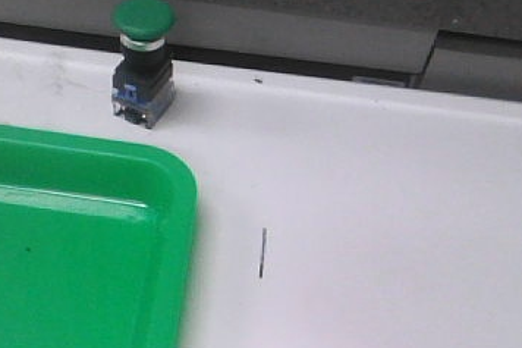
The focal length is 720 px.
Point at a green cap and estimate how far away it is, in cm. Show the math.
Pixel: (144, 18)
Edges: (113, 19), (173, 19)
Apparent span = 173 - 113 = 60 px
True span ≈ 3.6 cm
Depth = focal length * true span / apparent span = 720 * 3.6 / 60 = 43.2 cm
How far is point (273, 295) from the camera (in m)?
0.415
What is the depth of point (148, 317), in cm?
37.2
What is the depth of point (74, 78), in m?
0.516
